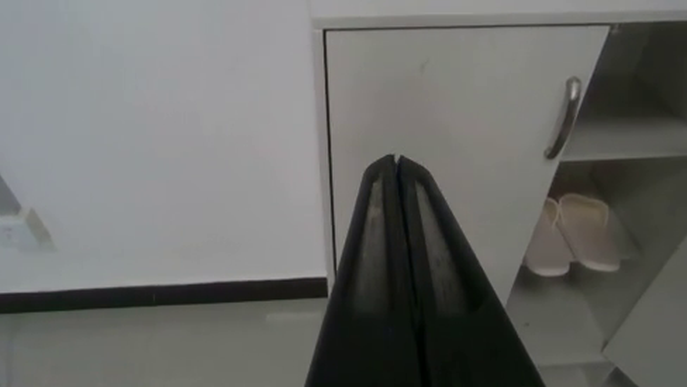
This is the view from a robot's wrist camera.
Question: Let me know the depth of the metal handle located at (566, 118). Use centimeters.
Answer: 39.9

Question: Range to point (75, 224) in centimeters?
Answer: 82.5

Question: Point (218, 380) is how far from the camera in centimeters?
Answer: 87.5

Question: Point (546, 358) and point (66, 65): which of them is farther from the lens?
Answer: point (546, 358)

Question: Say how far point (248, 372) is from the metal handle located at (566, 118). Use centimeters.
Answer: 73.7

Question: What's the depth of point (27, 286) in this frame in centimeters?
Answer: 92.9

Question: Depth estimate for point (576, 273), please. Use centimeters.
Answer: 85.3

